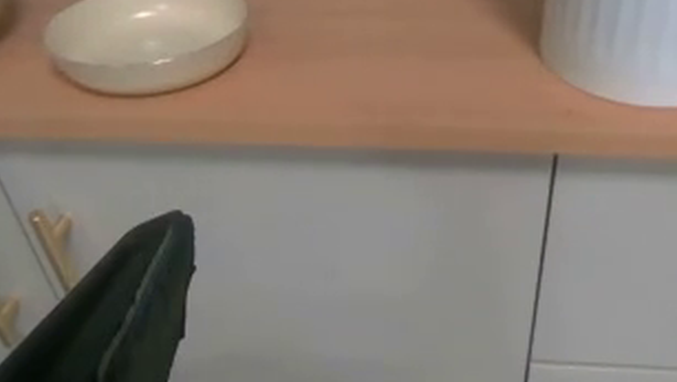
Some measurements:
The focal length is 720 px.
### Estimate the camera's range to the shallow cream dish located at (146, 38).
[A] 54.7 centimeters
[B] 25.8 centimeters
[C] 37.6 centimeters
[A] 54.7 centimeters

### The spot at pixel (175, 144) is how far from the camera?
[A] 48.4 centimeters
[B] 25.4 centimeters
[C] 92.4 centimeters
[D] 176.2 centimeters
[A] 48.4 centimeters

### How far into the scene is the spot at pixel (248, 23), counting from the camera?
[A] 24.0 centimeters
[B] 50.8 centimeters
[B] 50.8 centimeters

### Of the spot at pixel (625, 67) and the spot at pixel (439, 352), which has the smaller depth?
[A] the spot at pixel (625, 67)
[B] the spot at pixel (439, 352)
[A] the spot at pixel (625, 67)

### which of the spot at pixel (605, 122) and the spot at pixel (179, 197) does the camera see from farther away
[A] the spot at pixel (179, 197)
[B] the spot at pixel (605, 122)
[A] the spot at pixel (179, 197)

